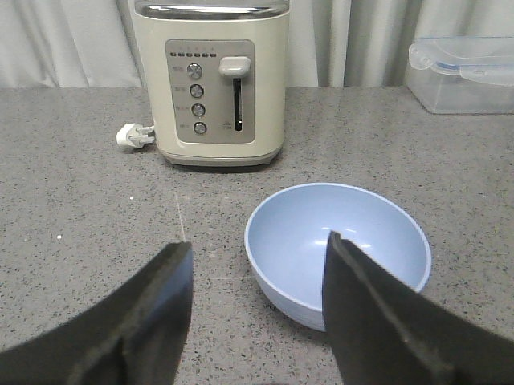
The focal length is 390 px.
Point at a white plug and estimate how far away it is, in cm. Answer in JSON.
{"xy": [132, 135], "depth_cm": 47.9}
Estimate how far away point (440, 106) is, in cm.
56.6
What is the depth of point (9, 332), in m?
0.292
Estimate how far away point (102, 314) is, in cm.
7.6
